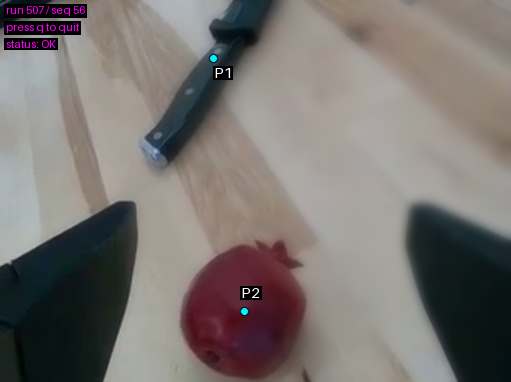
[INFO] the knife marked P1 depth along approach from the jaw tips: 227 mm
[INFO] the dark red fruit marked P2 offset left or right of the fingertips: left: 5 mm
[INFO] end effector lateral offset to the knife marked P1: left: 20 mm
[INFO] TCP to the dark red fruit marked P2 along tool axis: 48 mm
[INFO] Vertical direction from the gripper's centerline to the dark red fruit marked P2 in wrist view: down
